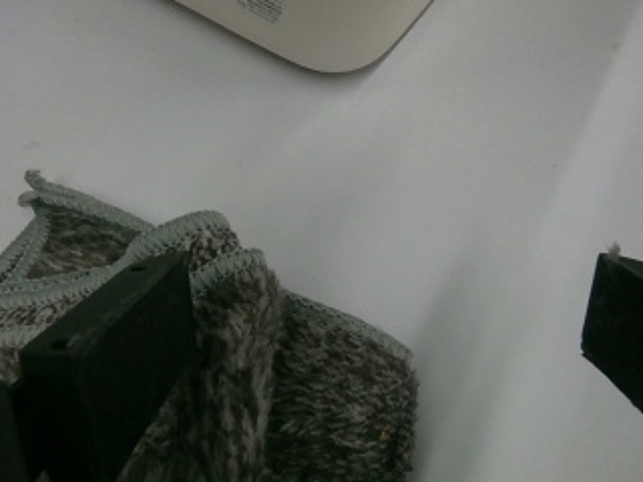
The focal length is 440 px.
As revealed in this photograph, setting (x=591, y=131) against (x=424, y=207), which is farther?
(x=591, y=131)

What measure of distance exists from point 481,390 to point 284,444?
0.071 metres

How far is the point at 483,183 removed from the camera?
0.595 ft

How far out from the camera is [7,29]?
0.204 meters

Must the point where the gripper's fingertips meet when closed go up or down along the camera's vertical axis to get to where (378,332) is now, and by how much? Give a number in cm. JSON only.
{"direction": "down", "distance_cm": 2.0}

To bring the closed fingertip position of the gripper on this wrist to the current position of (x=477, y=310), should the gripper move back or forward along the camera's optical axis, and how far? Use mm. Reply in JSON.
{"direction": "forward", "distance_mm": 46}

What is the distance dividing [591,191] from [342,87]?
12.0 centimetres

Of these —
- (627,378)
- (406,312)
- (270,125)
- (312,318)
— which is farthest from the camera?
(270,125)

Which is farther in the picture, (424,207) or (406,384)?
(424,207)

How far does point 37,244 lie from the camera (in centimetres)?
15.3

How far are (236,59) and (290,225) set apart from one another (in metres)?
0.089

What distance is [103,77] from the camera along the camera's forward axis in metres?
0.196

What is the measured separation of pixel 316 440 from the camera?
0.118 m

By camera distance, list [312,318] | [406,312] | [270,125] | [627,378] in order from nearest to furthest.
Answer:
[627,378]
[312,318]
[406,312]
[270,125]

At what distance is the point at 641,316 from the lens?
7.6cm

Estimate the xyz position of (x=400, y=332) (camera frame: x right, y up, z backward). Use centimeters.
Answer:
(2.9, -3.3, -15.5)

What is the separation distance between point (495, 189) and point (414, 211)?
38mm

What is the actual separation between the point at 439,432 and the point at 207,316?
9.1 centimetres

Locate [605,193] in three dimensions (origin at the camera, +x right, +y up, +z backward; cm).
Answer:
(12.4, 2.1, -18.2)

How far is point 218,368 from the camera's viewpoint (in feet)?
0.306

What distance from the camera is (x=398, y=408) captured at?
12.3 centimetres

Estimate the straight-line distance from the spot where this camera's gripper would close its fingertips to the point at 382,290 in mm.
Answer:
50

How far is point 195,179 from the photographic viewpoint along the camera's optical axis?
0.177 metres

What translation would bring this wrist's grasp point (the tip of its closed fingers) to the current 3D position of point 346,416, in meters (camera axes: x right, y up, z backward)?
(-0.010, -0.041, -0.006)

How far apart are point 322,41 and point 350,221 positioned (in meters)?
0.079

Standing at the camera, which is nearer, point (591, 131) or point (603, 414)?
point (603, 414)

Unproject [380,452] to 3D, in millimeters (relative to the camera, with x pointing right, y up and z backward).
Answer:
(16, -58, -119)
